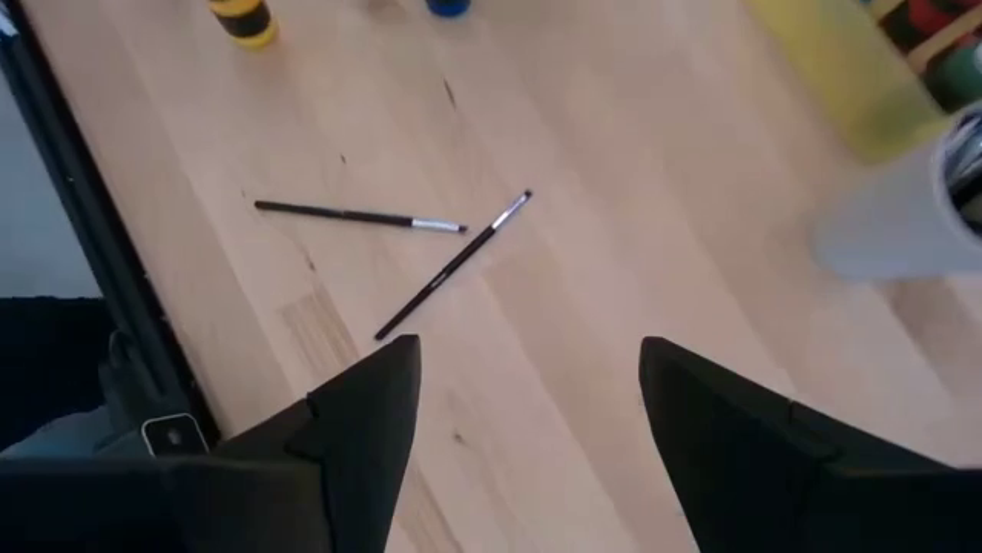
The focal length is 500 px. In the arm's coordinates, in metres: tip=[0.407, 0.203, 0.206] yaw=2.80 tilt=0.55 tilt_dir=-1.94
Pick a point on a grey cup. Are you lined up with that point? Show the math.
Grey cup: pixel (918, 208)
Where the gripper would land: (500, 366)
Offset right in the image ≈ 0.209 m
Offset up in the image ≈ 0.078 m
Image right, in the arm's axes = (cos(yaw), sin(yaw)) = (cos(2.80), sin(2.80)) = (-0.942, 0.335)
Image up, in the arm's axes = (-sin(yaw), cos(yaw)) = (-0.335, -0.942)
Move = offset right · image right + offset up · image up = 0.209 · (-0.942, 0.335) + 0.078 · (-0.335, -0.942) = (-0.223, -0.003) m
Target = tip + move = (0.407, 0.203) + (-0.223, -0.003) = (0.184, 0.200) m
Distance to move = √((-0.223)² + (-0.003)²) = 0.223 m
Lined up (within 0.02 m)? 0.223 ≥ 0.02, so no
